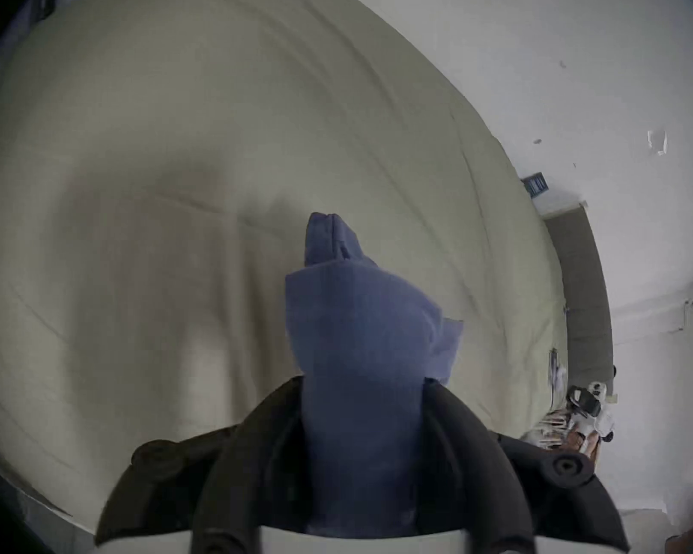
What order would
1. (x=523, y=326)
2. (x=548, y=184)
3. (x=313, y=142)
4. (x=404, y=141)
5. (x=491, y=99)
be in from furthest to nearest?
(x=548, y=184) → (x=491, y=99) → (x=523, y=326) → (x=404, y=141) → (x=313, y=142)

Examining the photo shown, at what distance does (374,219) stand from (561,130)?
4.048ft

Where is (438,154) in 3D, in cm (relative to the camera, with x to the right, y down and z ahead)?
(14.2, -19.2, 33.1)

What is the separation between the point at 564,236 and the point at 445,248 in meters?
1.50

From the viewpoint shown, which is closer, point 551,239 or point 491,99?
point 491,99

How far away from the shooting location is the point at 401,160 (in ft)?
0.86

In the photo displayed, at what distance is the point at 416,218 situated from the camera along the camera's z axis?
0.26 meters

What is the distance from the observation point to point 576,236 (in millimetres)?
1030

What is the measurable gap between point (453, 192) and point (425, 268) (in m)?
0.16

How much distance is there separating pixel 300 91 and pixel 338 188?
11.2cm

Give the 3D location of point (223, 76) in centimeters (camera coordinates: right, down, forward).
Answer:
(-11.0, -16.7, 14.2)

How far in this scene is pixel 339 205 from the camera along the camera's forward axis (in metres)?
0.20

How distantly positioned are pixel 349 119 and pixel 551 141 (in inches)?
47.97

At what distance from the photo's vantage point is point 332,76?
0.22 metres

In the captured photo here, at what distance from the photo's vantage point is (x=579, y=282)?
955mm

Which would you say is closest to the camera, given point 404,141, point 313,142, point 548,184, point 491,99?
point 313,142

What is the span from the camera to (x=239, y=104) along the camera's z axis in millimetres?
151

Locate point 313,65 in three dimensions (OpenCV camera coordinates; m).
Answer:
(-0.044, -0.238, 0.205)

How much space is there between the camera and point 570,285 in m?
1.00

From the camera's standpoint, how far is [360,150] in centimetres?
22.3

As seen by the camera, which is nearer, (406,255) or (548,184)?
(406,255)

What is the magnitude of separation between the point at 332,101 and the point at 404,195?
0.13 metres

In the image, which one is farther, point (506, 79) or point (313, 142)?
point (506, 79)
